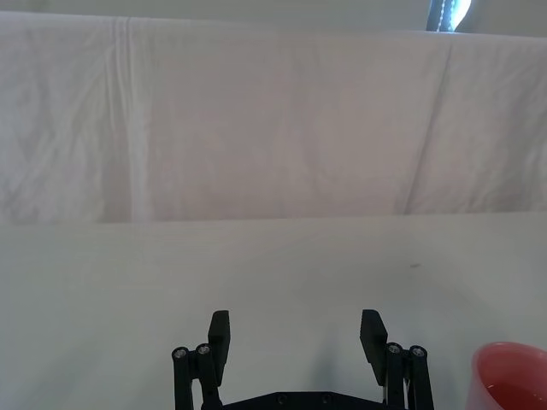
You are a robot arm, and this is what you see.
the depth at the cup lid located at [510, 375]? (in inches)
Close to 9.8 inches.
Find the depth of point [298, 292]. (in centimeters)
The camera is 40.6 centimeters from point [298, 292].
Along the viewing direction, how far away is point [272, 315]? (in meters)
0.370 meters from the camera.
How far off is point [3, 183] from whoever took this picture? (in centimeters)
Its depth is about 54.7 centimeters.
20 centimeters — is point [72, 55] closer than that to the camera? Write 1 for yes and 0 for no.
0
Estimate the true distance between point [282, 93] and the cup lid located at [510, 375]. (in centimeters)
My estimate is 44.6 centimeters.
